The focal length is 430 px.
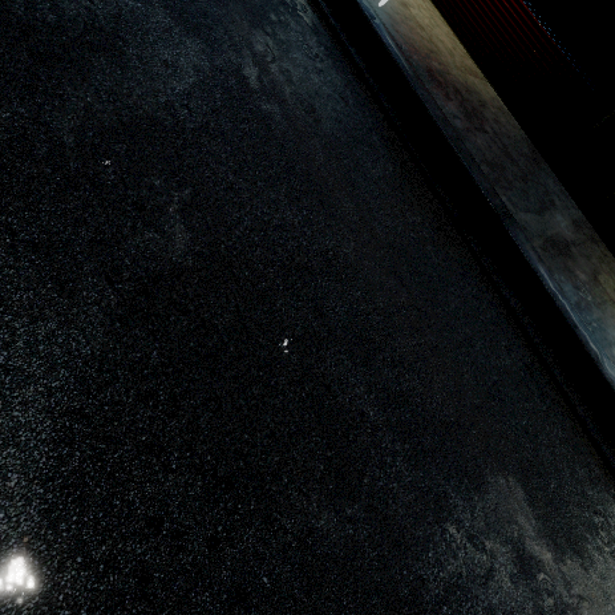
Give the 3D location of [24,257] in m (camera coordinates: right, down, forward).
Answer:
(-1.26, -0.22, 1.90)

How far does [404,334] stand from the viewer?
10.2 feet

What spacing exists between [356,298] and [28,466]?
212cm

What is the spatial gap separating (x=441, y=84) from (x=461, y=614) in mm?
5704

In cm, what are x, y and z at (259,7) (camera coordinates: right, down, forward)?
(-48, -301, 440)

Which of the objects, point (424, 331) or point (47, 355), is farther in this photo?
point (424, 331)

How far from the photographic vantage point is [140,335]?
6.60 ft

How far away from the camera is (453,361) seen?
3274mm

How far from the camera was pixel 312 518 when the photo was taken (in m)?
2.02

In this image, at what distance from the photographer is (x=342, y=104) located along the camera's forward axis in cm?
437

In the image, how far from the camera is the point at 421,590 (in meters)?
2.15

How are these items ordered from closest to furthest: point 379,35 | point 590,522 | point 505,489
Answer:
point 505,489, point 590,522, point 379,35

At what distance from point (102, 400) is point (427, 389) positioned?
2.07m

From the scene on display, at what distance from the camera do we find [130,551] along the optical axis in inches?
61.8

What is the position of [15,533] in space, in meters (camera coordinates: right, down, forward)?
(-1.00, 0.78, 1.42)

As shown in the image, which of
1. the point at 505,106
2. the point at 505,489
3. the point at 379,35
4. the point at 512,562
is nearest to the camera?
the point at 512,562

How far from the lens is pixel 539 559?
273 cm

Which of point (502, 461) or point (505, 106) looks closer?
point (502, 461)

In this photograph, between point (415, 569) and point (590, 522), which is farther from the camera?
point (590, 522)

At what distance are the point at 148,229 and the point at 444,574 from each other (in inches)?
98.1

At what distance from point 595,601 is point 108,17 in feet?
17.2

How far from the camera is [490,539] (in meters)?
2.58

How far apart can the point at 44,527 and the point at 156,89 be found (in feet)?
8.81
